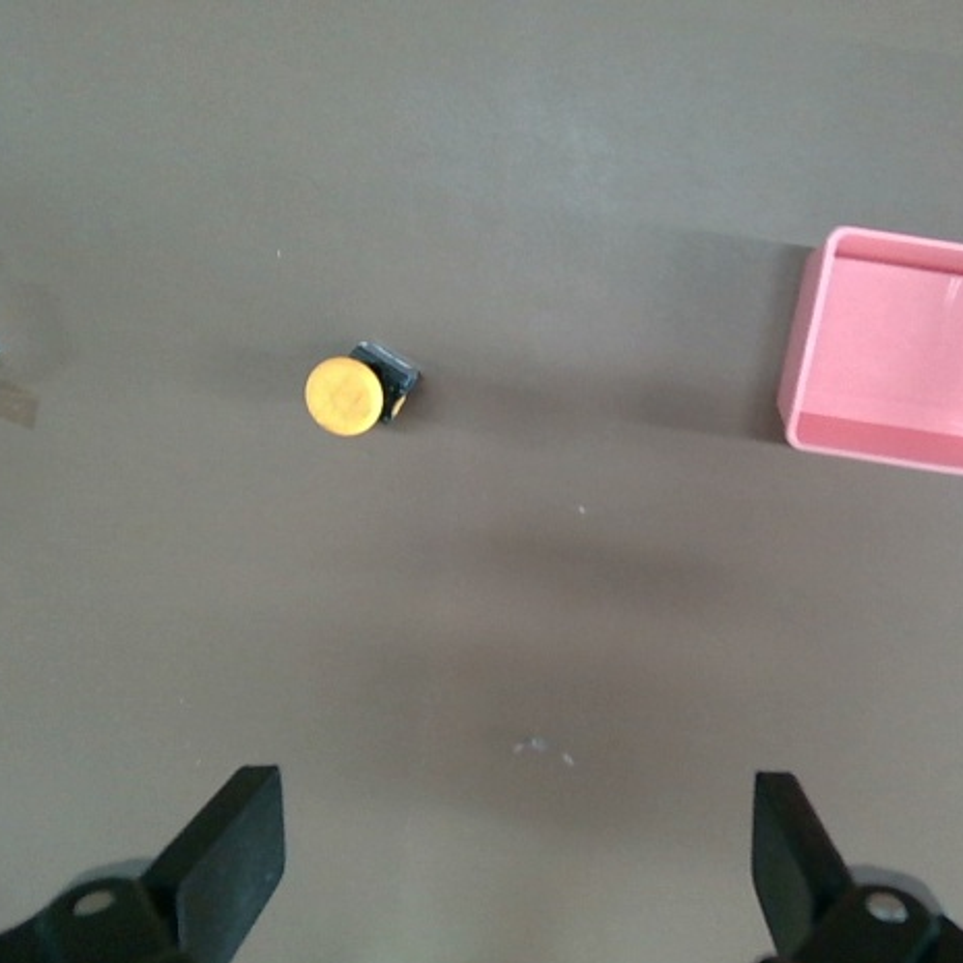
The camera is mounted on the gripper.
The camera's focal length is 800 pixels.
**Could you estimate how far the yellow button located at (x=346, y=394) is from the fingertips of the gripper? Tell me briefly.**
The fingertips are 0.276 m from the yellow button located at (x=346, y=394).

**For the next grasp on the pink box located at (x=943, y=357), shift left or shift right? Tell me briefly.**
Right, no doubt.

**As the gripper's camera sees it, which way, up or down, to aim at the pink box located at (x=943, y=357)? Tell me briefly.**
Up.

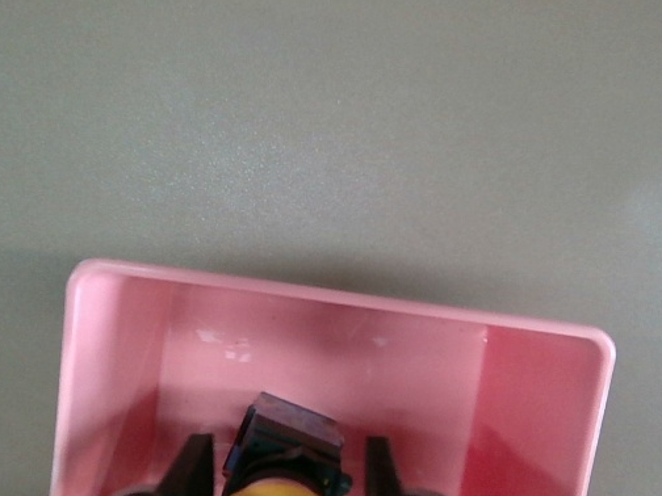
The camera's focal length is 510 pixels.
**Could you estimate how far the pink box located at (x=486, y=402) is from the fingertips of the gripper? Tell me briefly.**
The fingertips are 0.082 m from the pink box located at (x=486, y=402).

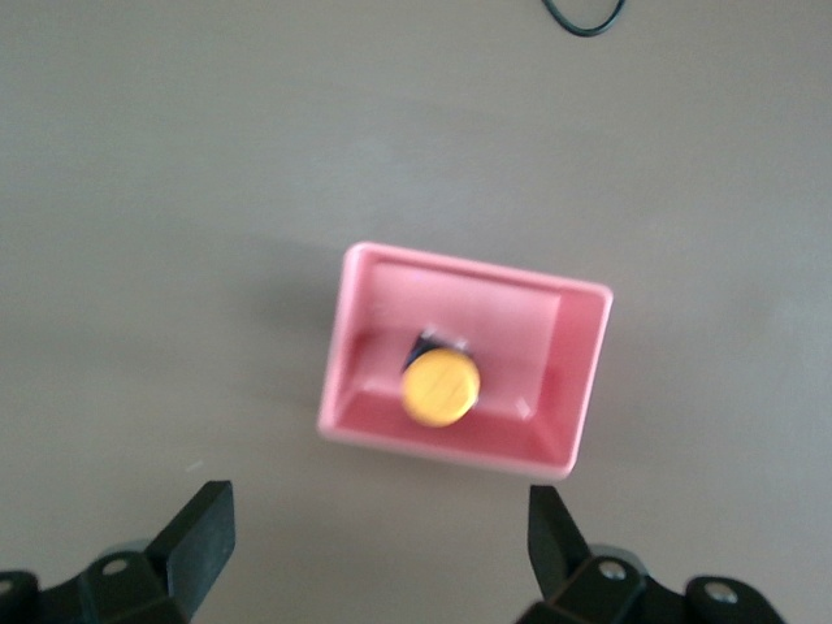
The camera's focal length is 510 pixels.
**Could you estimate how far the yellow button located at (x=440, y=384) is from the fingertips of the gripper? Tell me briefly.**
The fingertips are 0.102 m from the yellow button located at (x=440, y=384).

